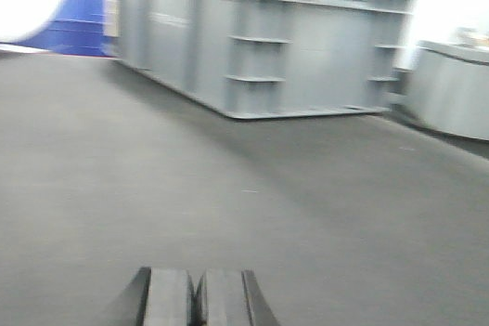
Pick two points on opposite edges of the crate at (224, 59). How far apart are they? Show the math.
True size ≈ 62.5 cm
Edge pixels: (121, 59), (392, 59)
Apparent size = 392 - 121 = 271 px
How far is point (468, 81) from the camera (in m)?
0.814
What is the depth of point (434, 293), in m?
0.384
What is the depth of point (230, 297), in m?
0.095
